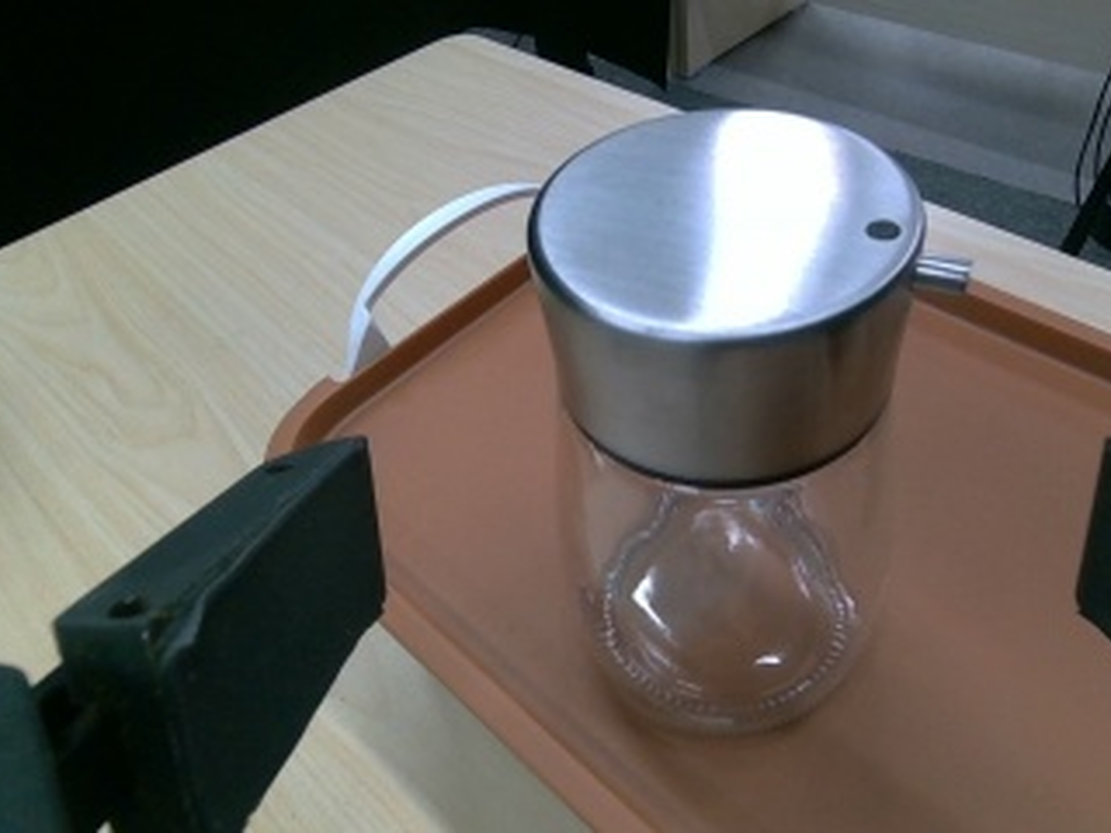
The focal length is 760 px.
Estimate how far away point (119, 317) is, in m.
0.397
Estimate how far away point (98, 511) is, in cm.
31.5
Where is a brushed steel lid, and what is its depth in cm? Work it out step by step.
Pixel: (727, 227)
Edges: (543, 298), (907, 298)
Apparent size = 907 - 543 = 364 px
Physical size ≈ 4.3 cm
Depth = focal length * physical size / apparent size = 760 * 4.3 / 364 = 9.0 cm
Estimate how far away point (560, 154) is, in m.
0.475
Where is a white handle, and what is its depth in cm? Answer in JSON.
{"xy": [362, 338], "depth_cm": 21.4}
